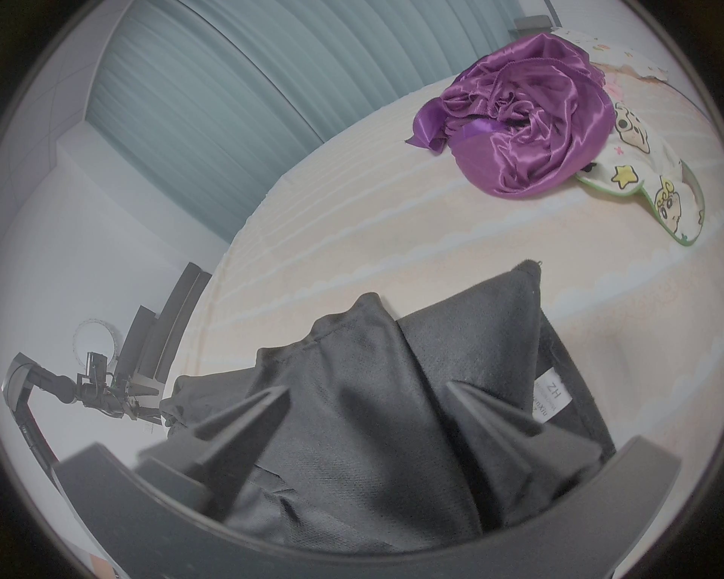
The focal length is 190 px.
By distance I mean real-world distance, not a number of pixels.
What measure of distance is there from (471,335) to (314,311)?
0.15 m

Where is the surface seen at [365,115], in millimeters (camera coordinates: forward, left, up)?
(1021, -27, 1149)

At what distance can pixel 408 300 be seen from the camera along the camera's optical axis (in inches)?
5.57

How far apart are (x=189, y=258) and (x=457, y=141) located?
2.51m

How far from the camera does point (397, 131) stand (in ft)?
1.24

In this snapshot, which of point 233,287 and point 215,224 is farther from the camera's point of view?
point 215,224

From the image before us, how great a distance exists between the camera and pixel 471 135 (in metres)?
0.15

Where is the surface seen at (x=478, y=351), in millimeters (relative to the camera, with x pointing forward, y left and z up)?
(91, -62, -32)

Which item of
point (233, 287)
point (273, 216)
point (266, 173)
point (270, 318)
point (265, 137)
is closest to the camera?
point (270, 318)

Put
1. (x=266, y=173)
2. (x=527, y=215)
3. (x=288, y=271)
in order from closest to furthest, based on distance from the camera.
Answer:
(x=527, y=215)
(x=288, y=271)
(x=266, y=173)

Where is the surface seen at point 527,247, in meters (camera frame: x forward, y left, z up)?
(0.107, -0.113, 0.029)

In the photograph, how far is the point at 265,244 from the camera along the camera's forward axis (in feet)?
1.39

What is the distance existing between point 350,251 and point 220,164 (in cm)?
196.3

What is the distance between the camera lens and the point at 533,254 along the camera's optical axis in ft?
0.34

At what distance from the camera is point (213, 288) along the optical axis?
0.52 m

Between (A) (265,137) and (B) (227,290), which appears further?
(A) (265,137)

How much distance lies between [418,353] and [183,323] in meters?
2.18

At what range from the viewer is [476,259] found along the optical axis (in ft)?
0.41

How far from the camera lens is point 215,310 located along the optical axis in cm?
42.1

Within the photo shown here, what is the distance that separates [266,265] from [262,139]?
148.9cm

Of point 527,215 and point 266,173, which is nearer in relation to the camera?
point 527,215

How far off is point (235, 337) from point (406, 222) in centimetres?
30.0

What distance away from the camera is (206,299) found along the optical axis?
570mm
